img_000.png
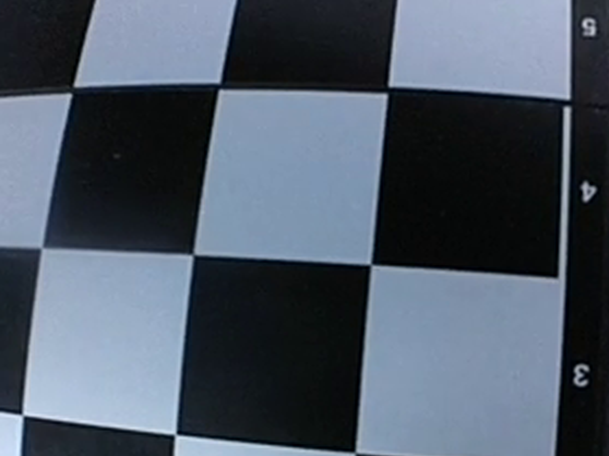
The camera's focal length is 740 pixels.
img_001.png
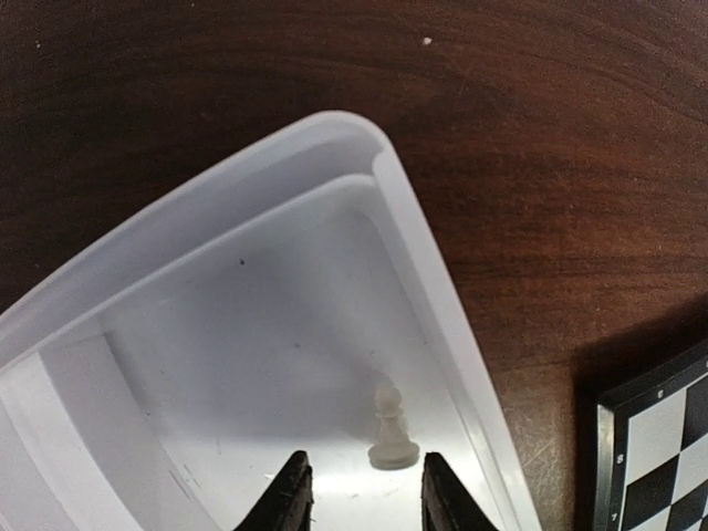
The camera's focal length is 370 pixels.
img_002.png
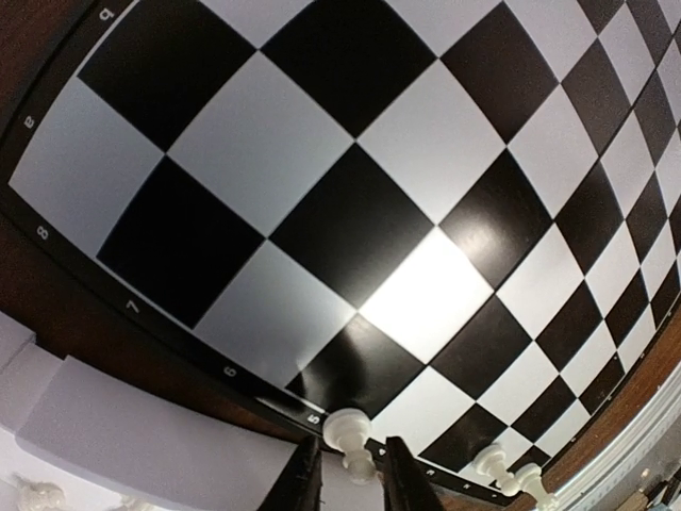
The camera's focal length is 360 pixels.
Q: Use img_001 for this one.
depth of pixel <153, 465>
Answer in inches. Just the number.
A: 4
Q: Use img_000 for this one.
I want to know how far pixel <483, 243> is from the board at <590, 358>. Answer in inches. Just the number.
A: 1
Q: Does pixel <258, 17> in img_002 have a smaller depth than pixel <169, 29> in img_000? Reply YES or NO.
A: YES
